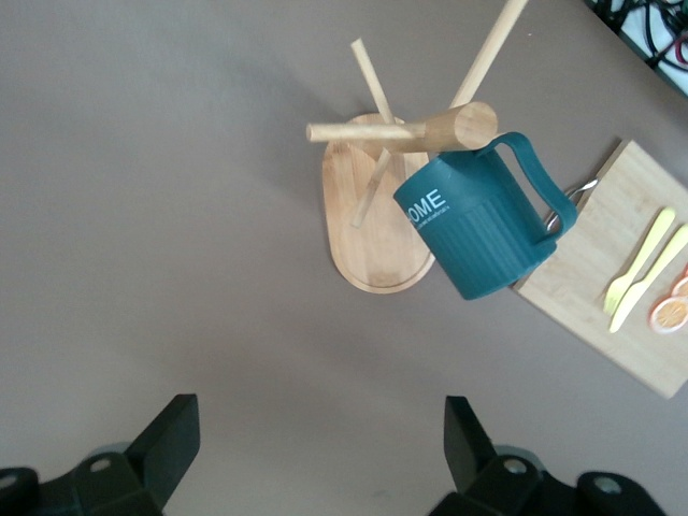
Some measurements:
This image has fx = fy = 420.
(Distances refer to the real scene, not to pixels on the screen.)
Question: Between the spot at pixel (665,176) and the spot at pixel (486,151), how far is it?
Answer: Straight-line distance, the spot at pixel (486,151) to the spot at pixel (665,176): 42.7 centimeters.

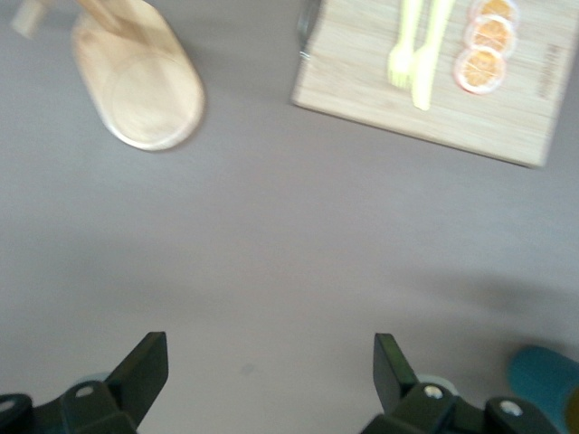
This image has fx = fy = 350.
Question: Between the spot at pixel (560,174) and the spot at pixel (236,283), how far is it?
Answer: Straight-line distance, the spot at pixel (236,283) to the spot at pixel (560,174): 45.2 centimeters.

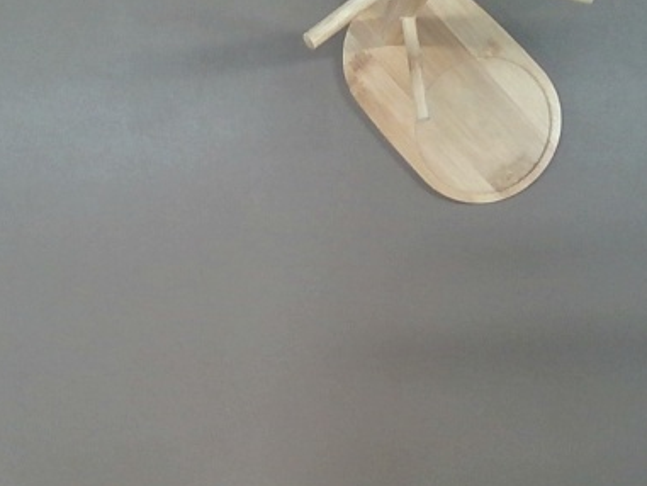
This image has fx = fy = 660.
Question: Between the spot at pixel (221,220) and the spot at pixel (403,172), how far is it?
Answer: Straight-line distance, the spot at pixel (403,172) to the spot at pixel (221,220): 17.7 centimeters.

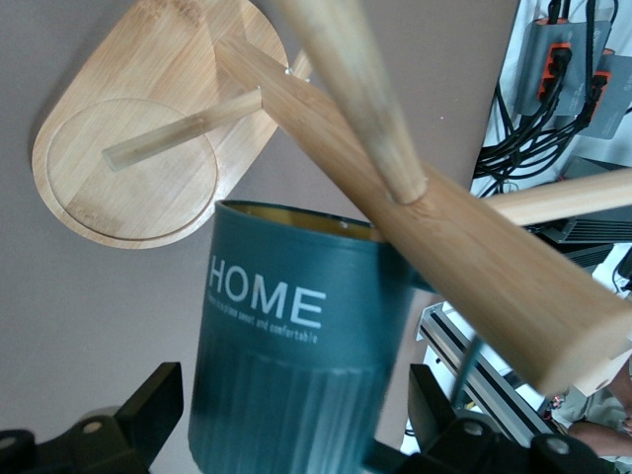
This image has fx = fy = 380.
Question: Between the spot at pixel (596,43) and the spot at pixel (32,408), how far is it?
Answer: Straight-line distance, the spot at pixel (32,408) to the spot at pixel (596,43): 66.9 centimeters.

